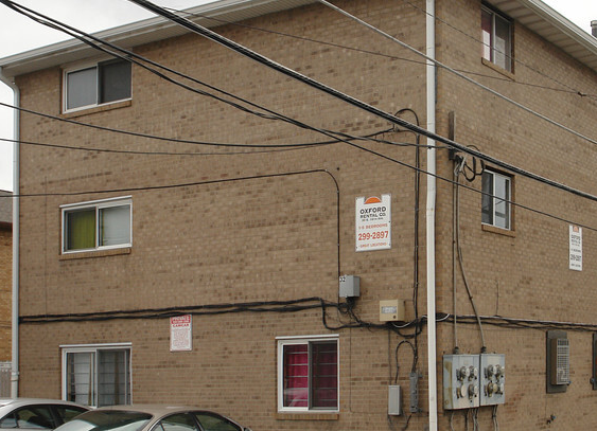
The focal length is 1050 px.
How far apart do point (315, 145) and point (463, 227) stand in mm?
2906

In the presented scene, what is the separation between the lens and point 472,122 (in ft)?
54.6

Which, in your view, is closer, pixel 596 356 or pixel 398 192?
pixel 398 192

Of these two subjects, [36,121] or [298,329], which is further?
[36,121]

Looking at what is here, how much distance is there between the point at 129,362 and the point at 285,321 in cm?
391

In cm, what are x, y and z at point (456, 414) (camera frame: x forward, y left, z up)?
(1577, -238, -299)

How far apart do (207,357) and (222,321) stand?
0.70m

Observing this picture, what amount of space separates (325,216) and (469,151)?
3.53 metres

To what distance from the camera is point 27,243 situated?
21961mm

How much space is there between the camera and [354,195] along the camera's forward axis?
1682 centimetres

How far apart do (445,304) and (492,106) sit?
3.69 meters

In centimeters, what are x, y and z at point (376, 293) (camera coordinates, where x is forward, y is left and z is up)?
(1631, -122, -121)

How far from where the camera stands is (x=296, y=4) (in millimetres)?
17755

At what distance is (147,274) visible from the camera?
19635 mm

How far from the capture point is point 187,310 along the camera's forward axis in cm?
1883

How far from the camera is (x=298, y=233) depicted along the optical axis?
17.5 meters

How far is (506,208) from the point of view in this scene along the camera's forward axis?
17.8m

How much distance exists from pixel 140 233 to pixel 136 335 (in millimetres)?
1863

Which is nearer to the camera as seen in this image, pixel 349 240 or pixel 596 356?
pixel 349 240

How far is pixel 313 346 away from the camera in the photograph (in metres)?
17.2

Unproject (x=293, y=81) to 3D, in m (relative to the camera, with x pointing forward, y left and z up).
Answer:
(17.96, 0.08, 2.30)
